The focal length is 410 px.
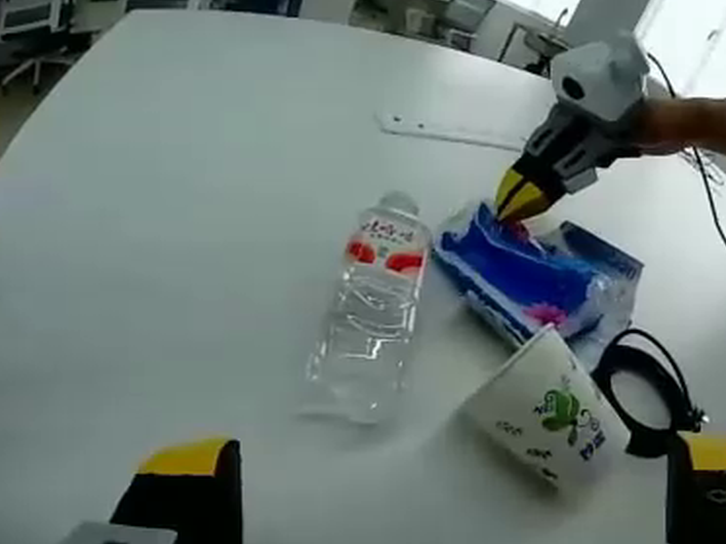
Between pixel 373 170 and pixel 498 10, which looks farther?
pixel 498 10

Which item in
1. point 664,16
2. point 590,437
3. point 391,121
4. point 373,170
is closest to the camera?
point 590,437

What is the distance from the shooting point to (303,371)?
0.752 ft

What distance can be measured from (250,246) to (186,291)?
61 mm

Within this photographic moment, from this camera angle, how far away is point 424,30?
2.936m

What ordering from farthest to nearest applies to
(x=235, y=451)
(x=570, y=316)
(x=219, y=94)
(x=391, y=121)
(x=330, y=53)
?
(x=330, y=53) → (x=391, y=121) → (x=219, y=94) → (x=570, y=316) → (x=235, y=451)

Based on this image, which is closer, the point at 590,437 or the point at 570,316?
the point at 590,437

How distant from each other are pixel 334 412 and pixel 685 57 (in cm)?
298.0

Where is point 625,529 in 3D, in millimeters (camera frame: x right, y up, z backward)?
(150, -164, -178)

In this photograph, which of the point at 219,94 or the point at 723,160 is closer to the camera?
the point at 219,94

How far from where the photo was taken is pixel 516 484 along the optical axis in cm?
19.8

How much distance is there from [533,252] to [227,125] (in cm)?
33.1

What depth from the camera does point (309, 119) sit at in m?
0.456

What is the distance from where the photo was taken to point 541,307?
282 millimetres

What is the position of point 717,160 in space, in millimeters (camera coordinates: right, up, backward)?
(2054, 675, -1695)

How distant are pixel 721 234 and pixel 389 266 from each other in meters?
0.825

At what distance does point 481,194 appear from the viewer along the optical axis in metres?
0.427

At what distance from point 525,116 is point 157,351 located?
0.746 m

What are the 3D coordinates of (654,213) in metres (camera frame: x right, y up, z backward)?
(0.482, 0.099, -0.557)

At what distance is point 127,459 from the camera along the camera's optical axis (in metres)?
0.165

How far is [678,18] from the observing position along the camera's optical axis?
175.3 centimetres

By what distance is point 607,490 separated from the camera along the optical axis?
199mm

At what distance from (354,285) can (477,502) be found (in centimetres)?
13.3
